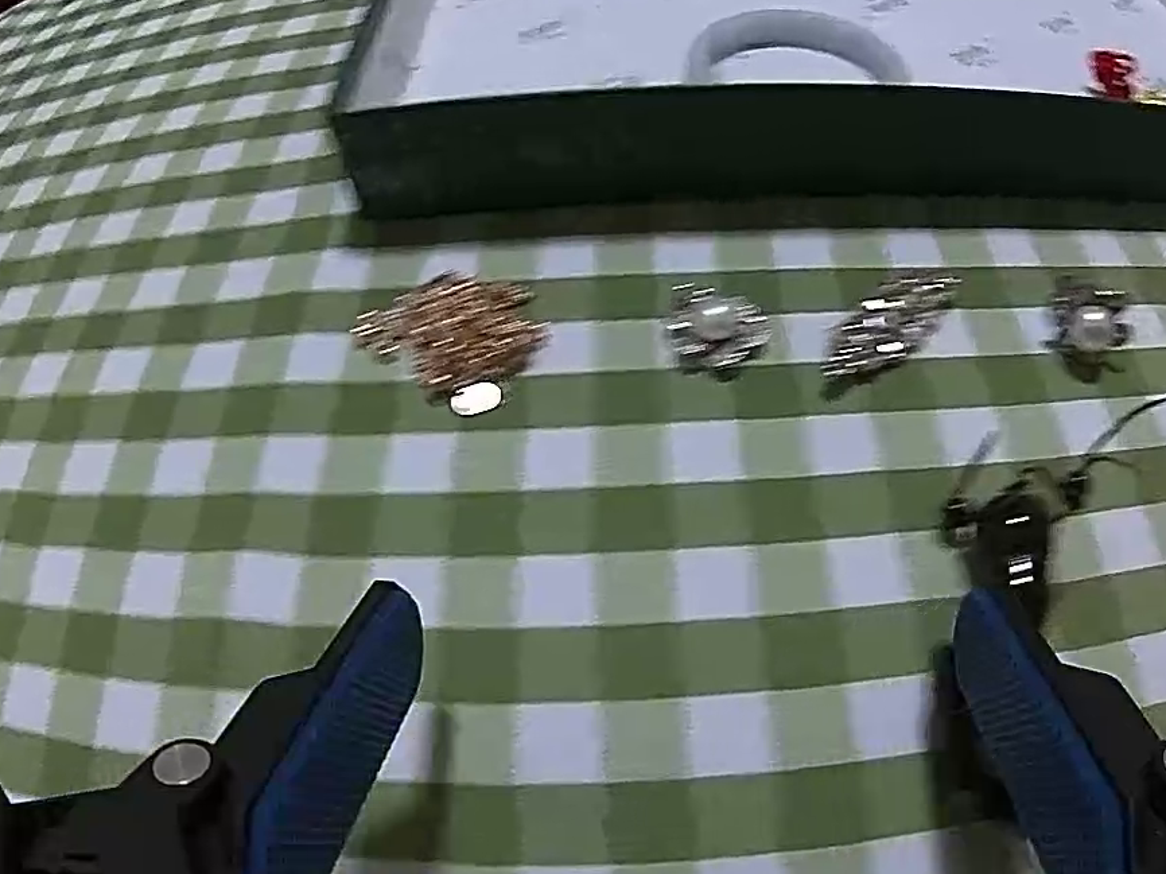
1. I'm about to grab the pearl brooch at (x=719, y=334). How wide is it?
23 mm
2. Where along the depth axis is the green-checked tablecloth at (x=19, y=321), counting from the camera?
184 mm
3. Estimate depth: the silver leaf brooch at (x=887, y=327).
186 mm
